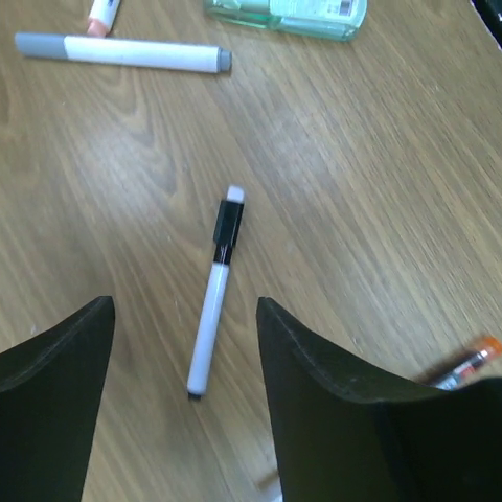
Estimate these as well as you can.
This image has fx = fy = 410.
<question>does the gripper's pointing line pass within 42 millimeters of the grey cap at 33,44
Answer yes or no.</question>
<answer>no</answer>
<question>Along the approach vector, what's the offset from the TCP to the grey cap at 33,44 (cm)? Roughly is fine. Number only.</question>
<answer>16</answer>
